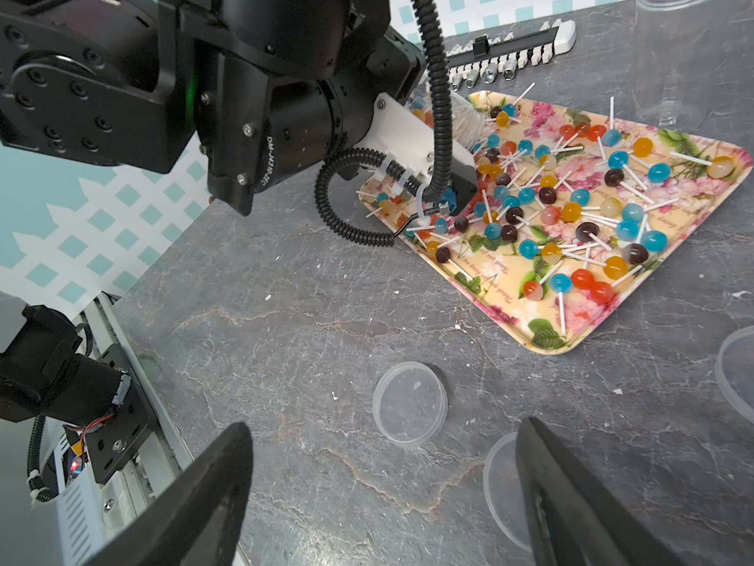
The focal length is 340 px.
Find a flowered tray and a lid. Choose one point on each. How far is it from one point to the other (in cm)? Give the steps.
Flowered tray: pixel (493, 264), depth ≈ 29.5 cm
Lid: pixel (409, 392), depth ≈ 26.2 cm
Gap in the image plane ≈ 12.0 cm
Depth gap = 29.5 - 26.2 = 3.3 cm
Straight-line distance = sqrt(gap in the image plane^2 + depth gap^2) = sqrt(12.0^2 + 3.3^2) = 12.4 cm
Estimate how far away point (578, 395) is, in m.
0.215
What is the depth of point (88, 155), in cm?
15.4
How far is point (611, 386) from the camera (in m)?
0.210
